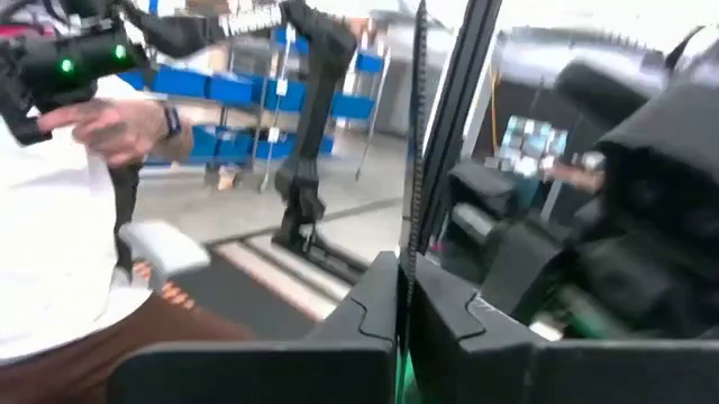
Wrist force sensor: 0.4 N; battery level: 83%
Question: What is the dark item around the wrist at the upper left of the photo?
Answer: A watch or wristband

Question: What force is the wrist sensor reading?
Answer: 0.4 N

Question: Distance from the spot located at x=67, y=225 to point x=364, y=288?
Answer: 63.6 centimetres

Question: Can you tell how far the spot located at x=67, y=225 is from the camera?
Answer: 53.8 centimetres

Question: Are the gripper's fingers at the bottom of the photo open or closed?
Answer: Closed, or very nearly

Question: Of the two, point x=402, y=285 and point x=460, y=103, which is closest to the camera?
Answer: Point x=402, y=285

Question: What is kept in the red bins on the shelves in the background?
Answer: The bins are blue, not red; their contents can't be made out

